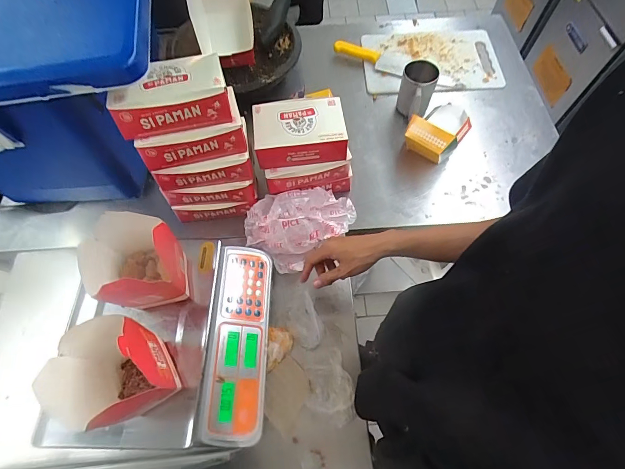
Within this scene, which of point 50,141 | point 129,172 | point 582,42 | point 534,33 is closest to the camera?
point 50,141

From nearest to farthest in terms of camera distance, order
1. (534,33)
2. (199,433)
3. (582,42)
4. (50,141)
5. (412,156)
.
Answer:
(199,433) < (50,141) < (412,156) < (582,42) < (534,33)

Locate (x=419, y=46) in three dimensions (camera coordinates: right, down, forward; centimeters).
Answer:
(29.4, -52.0, 97.6)

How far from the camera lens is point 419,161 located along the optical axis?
33.52 inches

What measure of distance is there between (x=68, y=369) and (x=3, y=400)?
30.5 centimetres

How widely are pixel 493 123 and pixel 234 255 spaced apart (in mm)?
694

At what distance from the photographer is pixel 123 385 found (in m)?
0.503

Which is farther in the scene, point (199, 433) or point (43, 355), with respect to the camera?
point (43, 355)

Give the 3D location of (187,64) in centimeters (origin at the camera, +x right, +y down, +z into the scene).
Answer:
(-20.2, -27.5, 57.1)

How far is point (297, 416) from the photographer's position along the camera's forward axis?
0.597 meters

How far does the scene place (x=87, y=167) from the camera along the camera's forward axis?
66.4 centimetres

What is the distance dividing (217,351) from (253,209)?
0.280 meters

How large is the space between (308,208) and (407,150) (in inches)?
12.32

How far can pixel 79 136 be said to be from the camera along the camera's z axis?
596mm

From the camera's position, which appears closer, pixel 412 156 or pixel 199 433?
pixel 199 433

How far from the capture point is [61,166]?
0.650 meters

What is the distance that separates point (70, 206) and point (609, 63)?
1.641 m

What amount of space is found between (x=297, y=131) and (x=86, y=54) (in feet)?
1.095

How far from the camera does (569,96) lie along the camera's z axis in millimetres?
1302

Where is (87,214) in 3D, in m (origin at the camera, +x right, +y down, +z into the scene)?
(-0.489, -0.044, 0.769)

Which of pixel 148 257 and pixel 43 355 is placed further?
pixel 43 355

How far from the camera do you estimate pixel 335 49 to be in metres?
0.984

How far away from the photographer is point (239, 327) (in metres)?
0.601
